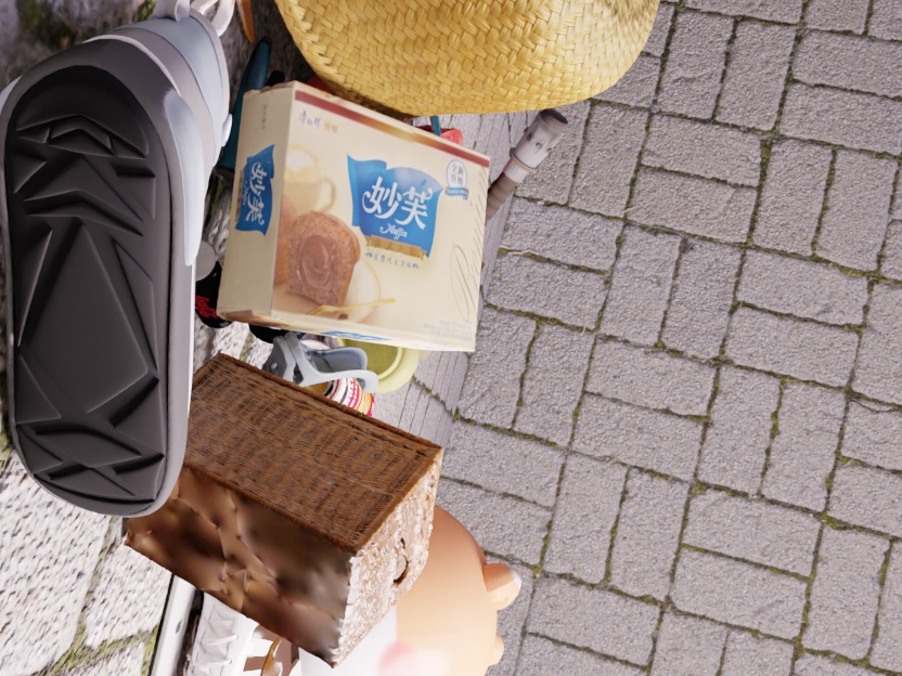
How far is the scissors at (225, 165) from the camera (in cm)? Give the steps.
Edge pixels: (270, 46), (204, 241)
True span across the line of sight: about 14.4 cm
Apparent span = sqrt((270 - 204)^2 + (241 - 46)^2) = 206 px
Focal length: about 990 px
Distance = focal length * true span / apparent span = 990 * 14.4 / 206 = 69.2 cm
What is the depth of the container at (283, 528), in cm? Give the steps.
Edge pixels: (184, 457), (424, 566)
True span across the line of sight: about 17.7 cm
Apparent span = sqrt((424 - 184)^2 + (566 - 457)^2) = 264 px
Distance = focal length * true span / apparent span = 990 * 17.7 / 264 = 66.4 cm
